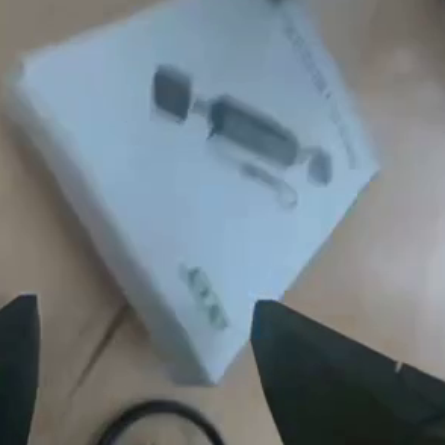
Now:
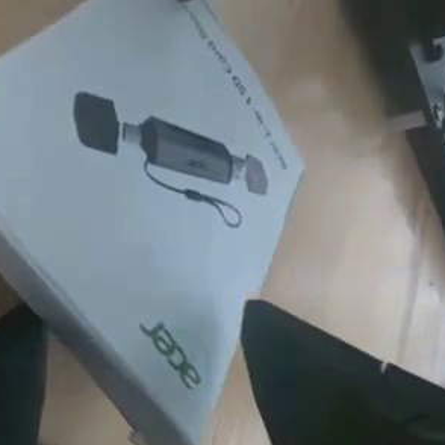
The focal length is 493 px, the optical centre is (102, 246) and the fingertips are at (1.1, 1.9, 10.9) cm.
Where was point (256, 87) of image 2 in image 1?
[337, 82]
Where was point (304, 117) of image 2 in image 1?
[394, 90]
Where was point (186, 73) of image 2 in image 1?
[271, 65]
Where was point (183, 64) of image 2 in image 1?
[270, 57]
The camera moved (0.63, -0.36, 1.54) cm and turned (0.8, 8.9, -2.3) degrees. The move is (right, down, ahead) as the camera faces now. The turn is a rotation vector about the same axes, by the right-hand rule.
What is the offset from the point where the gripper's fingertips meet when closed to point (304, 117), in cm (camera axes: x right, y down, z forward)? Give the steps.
Match in image 1: (394, 90)
Lens distortion: small
Without the rotation = (394, 90) rotated by (-0.8, -8.9, 2.3) degrees = (303, 118)
Disparity in x = 303 − 304 = -1 px, too small to triangulate
Depth ≈ 21.9 cm
Right of the camera = (x − centre x) × depth / focal length = (304 − 102) × 21.9 / 493 = 9.0 cm
Down from the camera = (y − centre y) × depth / focal length = (117 − 246) × 21.9 / 493 = -5.7 cm
From the fingertips = (right, down, depth) − fingertips = (9.0, -5.7, 21.9) − (1.1, 1.9, 10.9) = (7.9, -7.6, 11.0) cm
Between the fingers? no
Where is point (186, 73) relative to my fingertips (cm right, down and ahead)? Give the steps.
Match in image 1: (271, 65)
Lens distortion: too large to triangulate
Depth ≈ 13.3 cm
Right of the camera = (x − centre x) × depth / focal length = (186 − 102) × 13.3 / 493 = 2.3 cm
Down from the camera = (y − centre y) × depth / focal length = (73 − 246) × 13.3 / 493 = -4.7 cm
From the fingertips = (right, down, depth) − fingertips = (2.3, -4.7, 13.3) − (1.1, 1.9, 10.9) = (1.2, -6.6, 2.4) cm
Between the fingers? no
